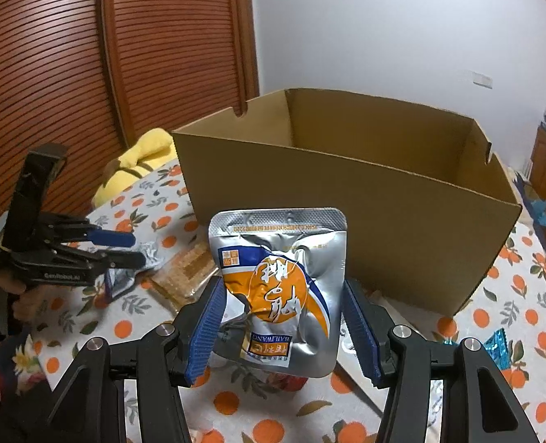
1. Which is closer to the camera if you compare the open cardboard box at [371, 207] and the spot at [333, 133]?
the open cardboard box at [371, 207]
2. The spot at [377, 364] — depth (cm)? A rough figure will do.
6 centimeters
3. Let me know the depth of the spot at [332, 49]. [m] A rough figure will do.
1.63 meters
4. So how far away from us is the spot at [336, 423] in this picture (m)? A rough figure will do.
0.13 meters
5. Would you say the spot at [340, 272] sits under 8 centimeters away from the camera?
no
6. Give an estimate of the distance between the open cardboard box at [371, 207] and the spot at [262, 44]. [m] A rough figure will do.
2.32 meters
